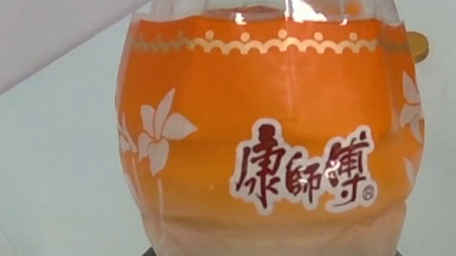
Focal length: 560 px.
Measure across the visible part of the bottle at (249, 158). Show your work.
Actual size ≈ 5.2 cm
Endpoints: (121, 158), (420, 158)
Apparent size = 420 − 121 = 299 px
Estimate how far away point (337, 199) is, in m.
0.086
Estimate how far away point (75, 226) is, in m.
0.549
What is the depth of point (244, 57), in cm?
8.2
